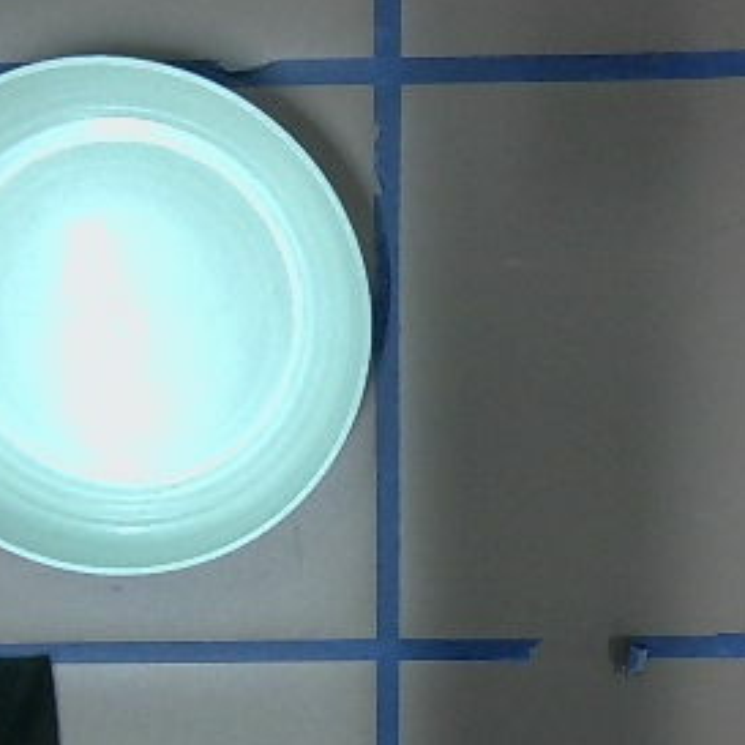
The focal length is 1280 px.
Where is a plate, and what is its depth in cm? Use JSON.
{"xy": [110, 315], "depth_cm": 49.3}
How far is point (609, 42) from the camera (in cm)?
47.1
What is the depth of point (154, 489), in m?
0.510
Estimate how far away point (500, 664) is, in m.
0.533
